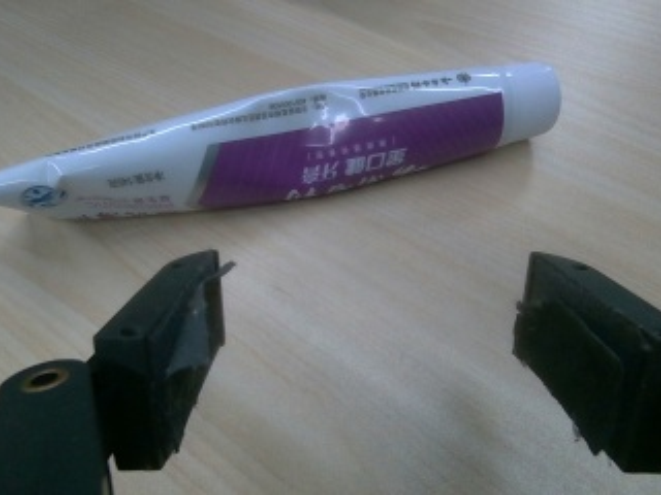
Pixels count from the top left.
How far into the scene is the white-and-purple toothpaste tube near column 306, row 141, counting from the camera (cm)? No need to be exact. Approximately 15 centimetres.
How much further from the lens than the spot at column 174, row 397 is the spot at column 416, row 345 (cm)? No need to be exact. Approximately 7 centimetres.
Find the distance between the spot at column 616, row 384 and the camera. Give it in cm. No need to be exact. Approximately 7 centimetres.
What distance is the spot at column 114, row 413 from the camera at (cm)? No need to be exact. Approximately 7 centimetres.
Compared to the spot at column 564, row 423, how much farther from the lens is the spot at column 538, row 56 (cm)? No need to be exact. Approximately 9 centimetres.
The spot at column 397, row 281: less than 24 centimetres from camera? Yes.
